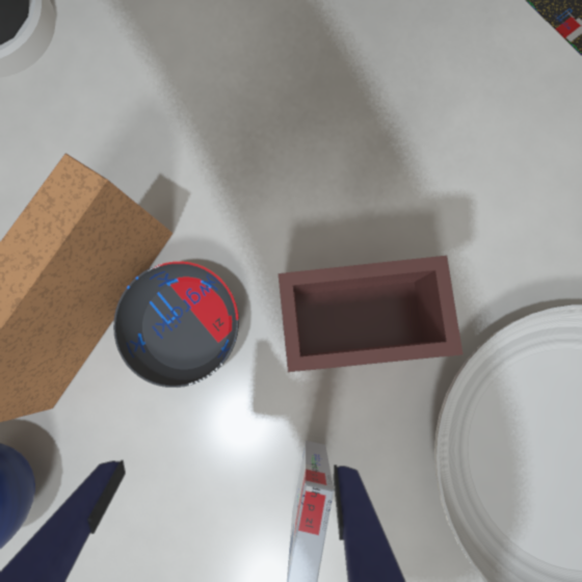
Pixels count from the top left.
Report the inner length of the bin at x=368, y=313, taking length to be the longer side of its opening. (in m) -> 0.084
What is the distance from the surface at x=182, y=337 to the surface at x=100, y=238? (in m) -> 0.090
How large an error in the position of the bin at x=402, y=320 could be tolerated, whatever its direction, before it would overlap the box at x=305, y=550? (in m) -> 0.050
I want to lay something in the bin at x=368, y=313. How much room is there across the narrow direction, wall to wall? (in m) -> 0.042
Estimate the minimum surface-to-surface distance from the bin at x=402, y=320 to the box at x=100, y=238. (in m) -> 0.091
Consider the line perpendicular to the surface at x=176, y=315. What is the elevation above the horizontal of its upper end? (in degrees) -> 90
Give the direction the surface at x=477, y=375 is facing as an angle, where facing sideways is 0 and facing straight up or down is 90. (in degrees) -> 65
